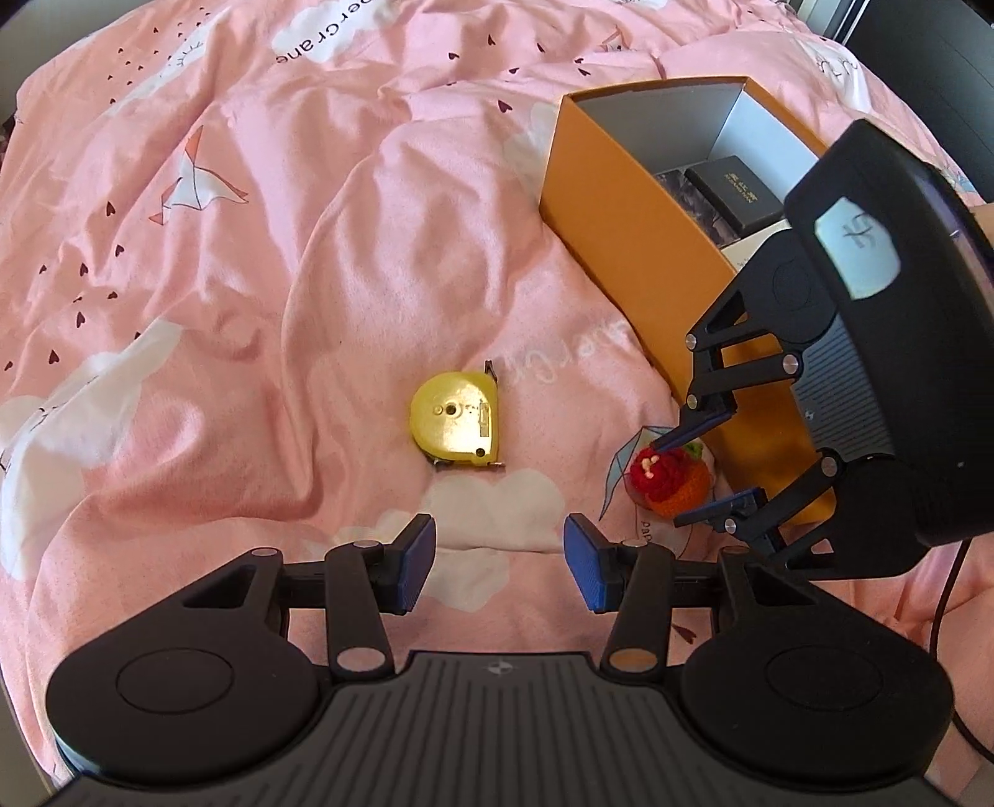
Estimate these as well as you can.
**Question:** how wide the flat yellow plastic tape measure is?
Options: 5.1 centimetres | 3.2 centimetres | 8.0 centimetres
**Answer:** 5.1 centimetres

**Question:** How far is the open orange cardboard box from me, looking through this camera?
Options: 76.2 centimetres | 27.6 centimetres | 45.8 centimetres
**Answer:** 27.6 centimetres

